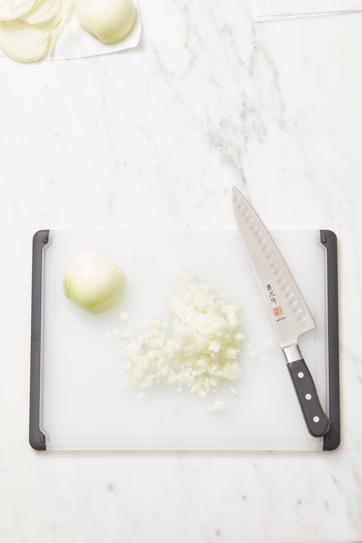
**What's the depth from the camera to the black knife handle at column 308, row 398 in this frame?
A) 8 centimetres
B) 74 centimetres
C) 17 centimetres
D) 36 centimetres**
B

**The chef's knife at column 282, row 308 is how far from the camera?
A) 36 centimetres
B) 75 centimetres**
B

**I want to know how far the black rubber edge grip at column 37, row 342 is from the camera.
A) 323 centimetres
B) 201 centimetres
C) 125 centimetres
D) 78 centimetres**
D

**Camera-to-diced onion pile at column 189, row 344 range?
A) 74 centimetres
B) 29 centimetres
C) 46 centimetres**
A

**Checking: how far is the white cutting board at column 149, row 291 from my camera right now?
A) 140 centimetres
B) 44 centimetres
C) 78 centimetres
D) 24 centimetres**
C

